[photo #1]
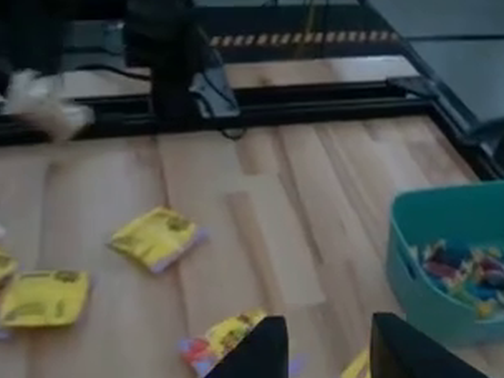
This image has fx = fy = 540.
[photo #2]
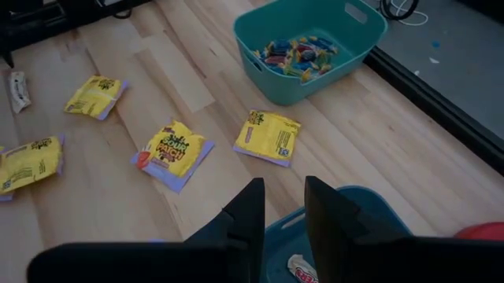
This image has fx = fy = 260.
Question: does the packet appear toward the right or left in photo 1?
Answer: Left.

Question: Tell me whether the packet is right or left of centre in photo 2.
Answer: Left.

